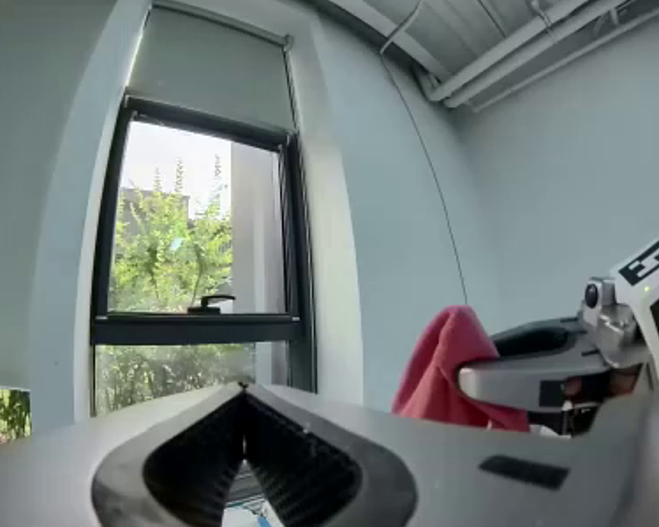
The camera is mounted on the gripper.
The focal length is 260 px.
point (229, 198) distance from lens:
102.0 cm.
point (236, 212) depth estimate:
103.4 cm.
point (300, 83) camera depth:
115.3 cm.
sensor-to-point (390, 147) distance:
118.5 cm.
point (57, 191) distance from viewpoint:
34.9 cm.
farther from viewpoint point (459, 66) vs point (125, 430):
Point (459, 66).
